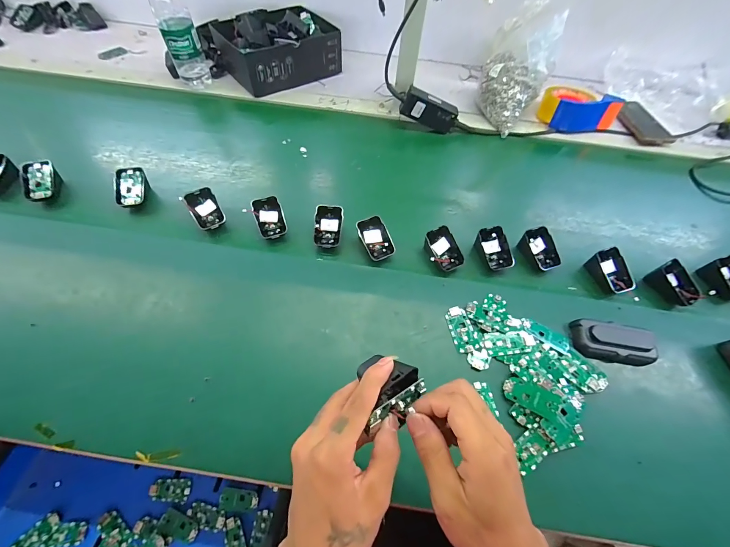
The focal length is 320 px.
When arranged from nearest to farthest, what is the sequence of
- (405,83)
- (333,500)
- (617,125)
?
(333,500), (405,83), (617,125)

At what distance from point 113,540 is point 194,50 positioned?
907 mm

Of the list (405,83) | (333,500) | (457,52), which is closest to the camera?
(333,500)

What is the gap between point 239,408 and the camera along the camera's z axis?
0.40 m

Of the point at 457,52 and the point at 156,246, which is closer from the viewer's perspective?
the point at 156,246

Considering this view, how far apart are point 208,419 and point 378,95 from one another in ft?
2.40

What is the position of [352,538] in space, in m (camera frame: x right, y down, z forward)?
(-0.008, 0.173, 0.208)

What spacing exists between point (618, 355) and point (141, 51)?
1.22 m

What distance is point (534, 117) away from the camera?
0.75 m

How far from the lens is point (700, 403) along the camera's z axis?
0.42m

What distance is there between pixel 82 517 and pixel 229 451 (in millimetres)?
376

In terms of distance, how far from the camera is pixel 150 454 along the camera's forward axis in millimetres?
365

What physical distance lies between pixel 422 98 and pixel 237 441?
664mm

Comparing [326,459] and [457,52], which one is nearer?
[326,459]

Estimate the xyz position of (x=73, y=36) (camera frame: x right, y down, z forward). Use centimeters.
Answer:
(-77.0, -62.6, 84.1)

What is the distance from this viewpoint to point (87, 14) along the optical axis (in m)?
0.86

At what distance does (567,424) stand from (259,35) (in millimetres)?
931

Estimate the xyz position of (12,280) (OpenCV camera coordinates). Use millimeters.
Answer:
(-516, 9, 465)

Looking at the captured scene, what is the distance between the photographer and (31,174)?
52.9 centimetres

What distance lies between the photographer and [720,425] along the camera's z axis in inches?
16.09

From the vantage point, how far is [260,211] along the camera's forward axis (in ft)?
1.71

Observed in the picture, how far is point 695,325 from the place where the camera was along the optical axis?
0.48m

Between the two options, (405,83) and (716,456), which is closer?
(716,456)
